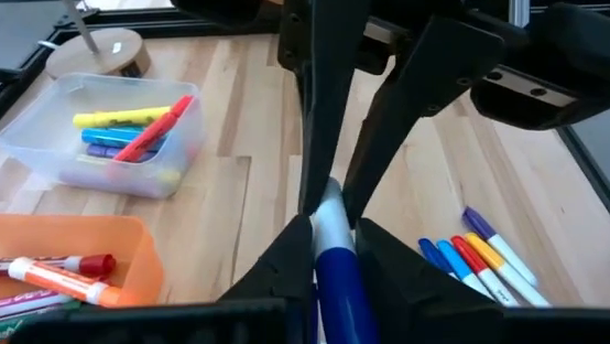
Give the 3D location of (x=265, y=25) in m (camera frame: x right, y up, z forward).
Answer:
(-0.066, 0.245, 0.596)

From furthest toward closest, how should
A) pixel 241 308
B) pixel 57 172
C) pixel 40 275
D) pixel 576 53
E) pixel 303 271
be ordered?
1. pixel 57 172
2. pixel 40 275
3. pixel 576 53
4. pixel 303 271
5. pixel 241 308

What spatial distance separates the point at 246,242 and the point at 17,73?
456 millimetres

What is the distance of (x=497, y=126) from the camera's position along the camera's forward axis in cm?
43.4

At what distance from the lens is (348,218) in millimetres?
120

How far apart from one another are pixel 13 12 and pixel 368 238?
349.3 centimetres

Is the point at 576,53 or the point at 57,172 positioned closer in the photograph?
the point at 576,53

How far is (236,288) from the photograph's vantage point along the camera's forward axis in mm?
64

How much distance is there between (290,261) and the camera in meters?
0.076

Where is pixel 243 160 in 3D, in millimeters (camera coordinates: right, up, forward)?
(-71, 14, 417)

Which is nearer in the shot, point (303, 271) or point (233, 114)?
point (303, 271)

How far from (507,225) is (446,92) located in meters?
0.263

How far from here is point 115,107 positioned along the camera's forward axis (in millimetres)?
447

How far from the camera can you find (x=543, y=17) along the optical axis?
13.0cm

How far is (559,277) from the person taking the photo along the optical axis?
308 millimetres

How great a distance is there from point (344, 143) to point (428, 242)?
0.506ft

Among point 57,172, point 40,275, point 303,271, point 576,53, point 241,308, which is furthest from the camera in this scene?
point 57,172

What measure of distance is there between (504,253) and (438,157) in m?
0.129

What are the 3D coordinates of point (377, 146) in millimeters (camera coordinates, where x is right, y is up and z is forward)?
(25, 9, 123)

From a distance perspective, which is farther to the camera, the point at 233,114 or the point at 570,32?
the point at 233,114

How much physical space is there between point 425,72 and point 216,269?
270mm

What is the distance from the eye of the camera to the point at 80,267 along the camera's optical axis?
31.7 cm

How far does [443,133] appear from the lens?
16.88 inches
